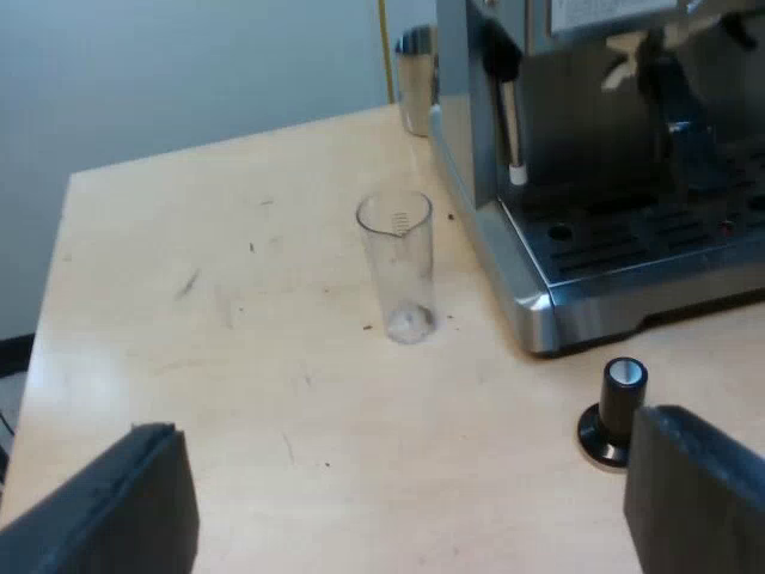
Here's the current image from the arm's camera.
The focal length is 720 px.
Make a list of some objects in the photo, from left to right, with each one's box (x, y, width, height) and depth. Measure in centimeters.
stainless steel cup: [394, 25, 43, 111], 75.0 cm
silver espresso machine: [430, 0, 335, 354], 56.8 cm
black coffee tamper: [577, 358, 71, 110], 44.7 cm

